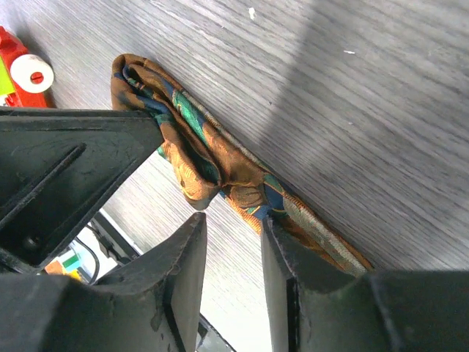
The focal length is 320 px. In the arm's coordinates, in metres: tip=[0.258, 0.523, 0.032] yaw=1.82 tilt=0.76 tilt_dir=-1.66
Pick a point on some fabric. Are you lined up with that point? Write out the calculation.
Fabric: pixel (218, 169)
Spot straight below the gripper: (241, 211)
Gap right in the picture ≈ -0.013 m
Gap up in the picture ≈ 0.020 m
Picture right, in the arm's axes = (cos(yaw), sin(yaw)) = (cos(1.82), sin(1.82)) = (-0.247, 0.969)
Picture up, in the arm's axes = (-sin(yaw), cos(yaw)) = (-0.969, -0.247)
Move = gap right * picture right + gap up * picture up = -0.013 * (-0.247, 0.969) + 0.020 * (-0.969, -0.247) = (-0.016, -0.018) m
New position = tip + move = (0.258, 0.523) + (-0.016, -0.018) = (0.242, 0.505) m
Length of the move = sqrt((-0.016)^2 + (-0.018)^2) = 0.024 m
Lined up (within 0.02 m)? 0.024 >= 0.02, so no
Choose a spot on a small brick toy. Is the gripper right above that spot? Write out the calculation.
Small brick toy: pixel (9, 72)
Spot straight below the gripper: (241, 211)
Gap right in the picture ≈ -0.217 m
Gap up in the picture ≈ 0.025 m
Picture right, in the arm's axes = (cos(yaw), sin(yaw)) = (cos(1.82), sin(1.82)) = (-0.247, 0.969)
Picture up, in the arm's axes = (-sin(yaw), cos(yaw)) = (-0.969, -0.247)
Move = gap right * picture right + gap up * picture up = -0.217 * (-0.247, 0.969) + 0.025 * (-0.969, -0.247) = (0.029, -0.216) m
New position = tip + move = (0.258, 0.523) + (0.029, -0.216) = (0.287, 0.307) m
Length of the move = sqrt(0.029^2 + (-0.216)^2) = 0.218 m
Lined up (within 0.02 m)? 0.218 >= 0.02, so no
